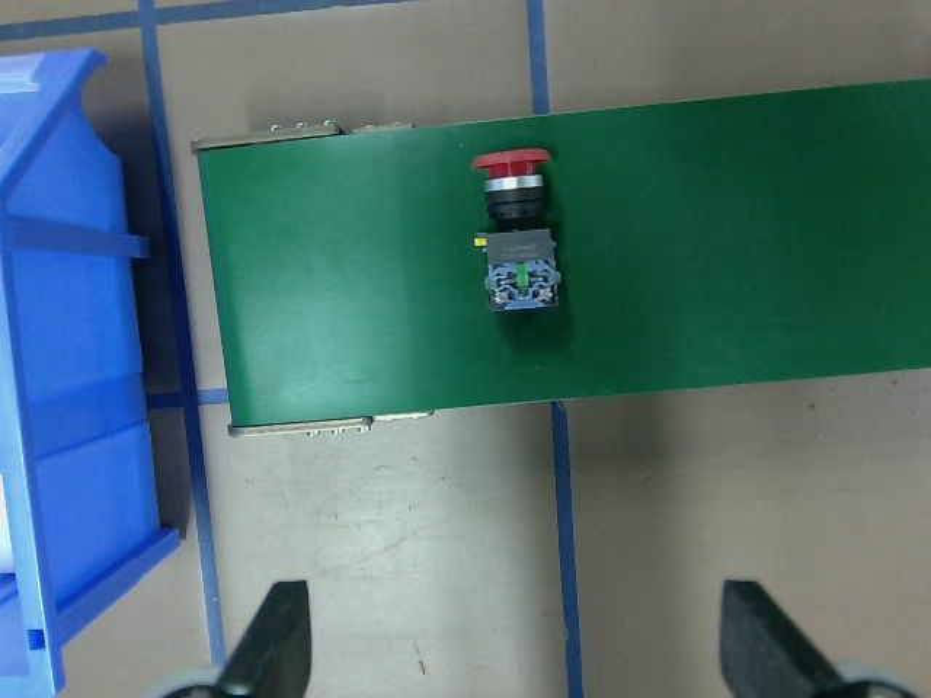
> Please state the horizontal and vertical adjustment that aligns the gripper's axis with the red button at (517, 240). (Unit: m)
Right: 0.01 meters, up: 0.09 meters.
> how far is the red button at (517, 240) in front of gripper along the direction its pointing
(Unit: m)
0.19 meters.
